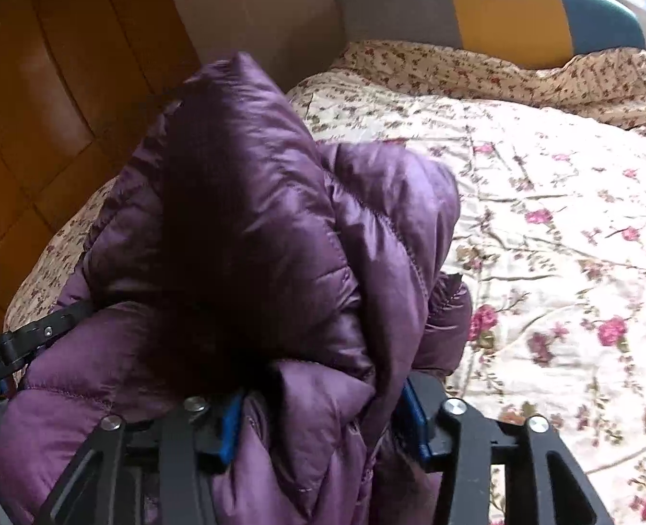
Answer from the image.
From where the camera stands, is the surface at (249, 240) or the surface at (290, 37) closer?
surface at (249, 240)

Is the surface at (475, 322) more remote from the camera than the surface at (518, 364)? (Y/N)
Y

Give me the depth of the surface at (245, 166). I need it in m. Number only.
0.076

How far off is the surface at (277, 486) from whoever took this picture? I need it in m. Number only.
0.059

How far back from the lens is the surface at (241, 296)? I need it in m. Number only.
0.081

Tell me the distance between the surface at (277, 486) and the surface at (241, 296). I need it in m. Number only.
0.053

